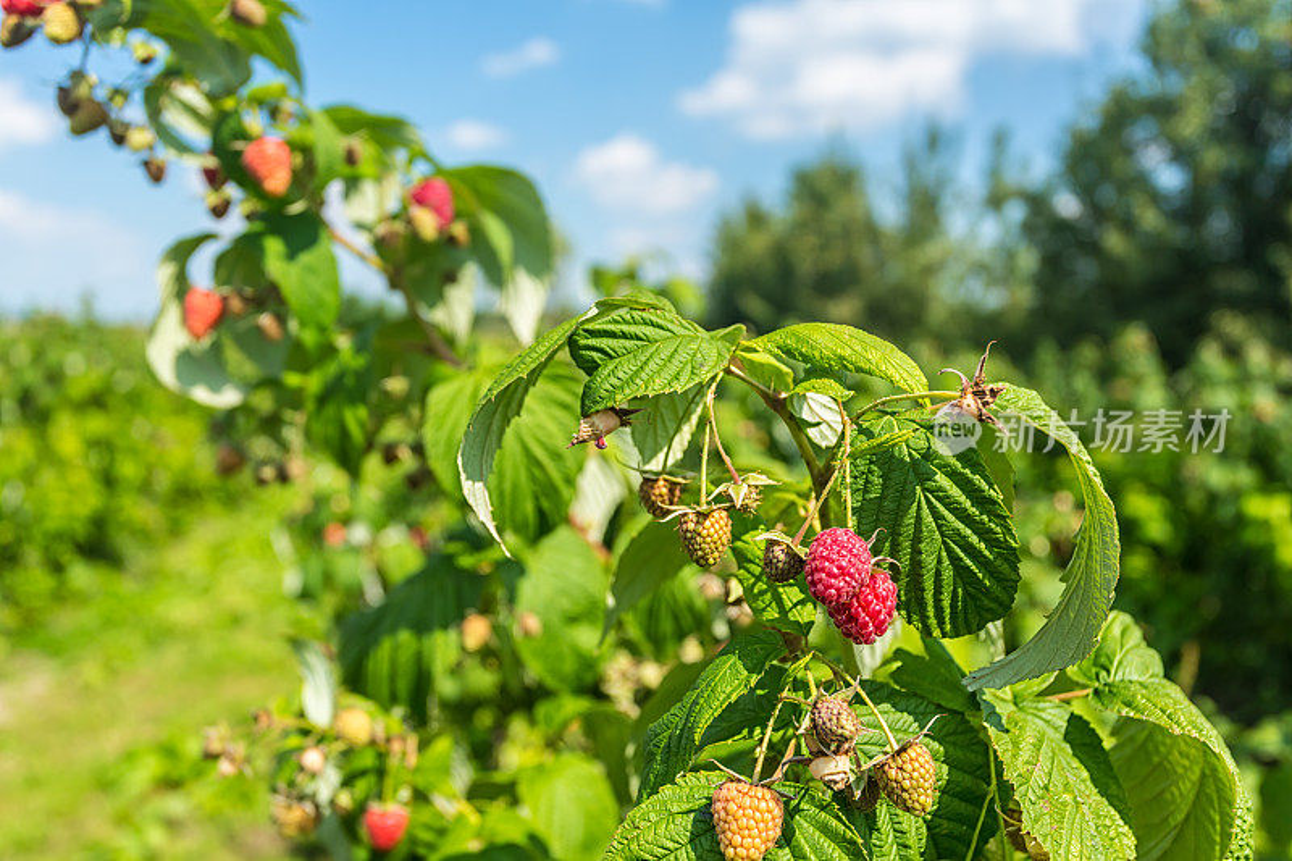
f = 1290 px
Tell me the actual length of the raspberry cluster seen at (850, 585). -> 32 millimetres
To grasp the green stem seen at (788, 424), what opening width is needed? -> 3 millimetres
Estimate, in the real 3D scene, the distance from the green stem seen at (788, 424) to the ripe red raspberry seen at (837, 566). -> 67 millimetres
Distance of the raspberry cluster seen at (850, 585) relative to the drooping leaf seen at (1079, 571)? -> 65 millimetres
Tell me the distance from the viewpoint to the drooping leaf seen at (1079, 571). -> 348 millimetres
